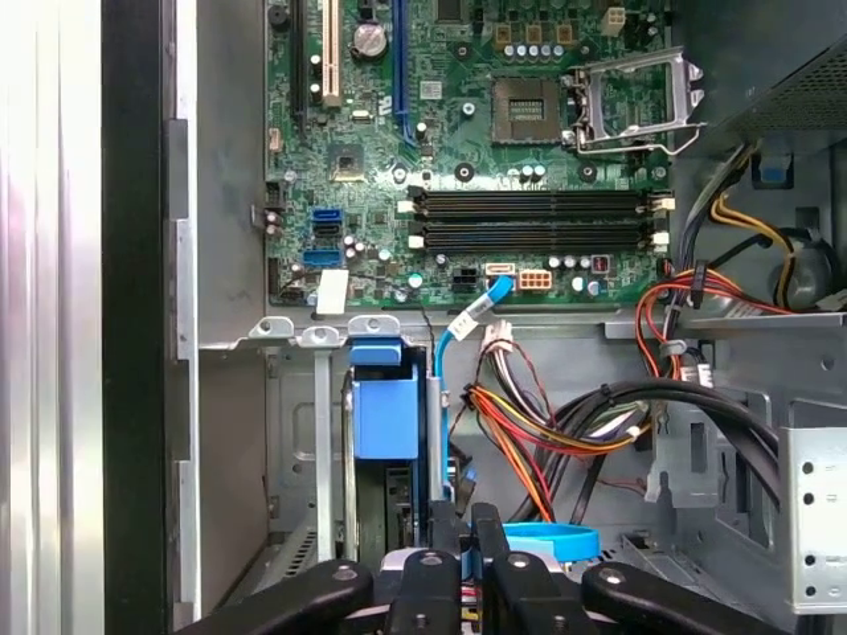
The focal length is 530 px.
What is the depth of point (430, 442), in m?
0.186
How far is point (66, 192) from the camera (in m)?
0.333
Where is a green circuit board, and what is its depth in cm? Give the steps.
Location: (346, 158)
Edges: (267, 154), (662, 154)
Size in the image = 662 − 267 = 395 px
True size ≈ 24.1 cm
Distance from the camera = focal length × true size / size in the image = 530 × 24.1 / 395 = 32.3 cm
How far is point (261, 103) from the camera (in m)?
0.315
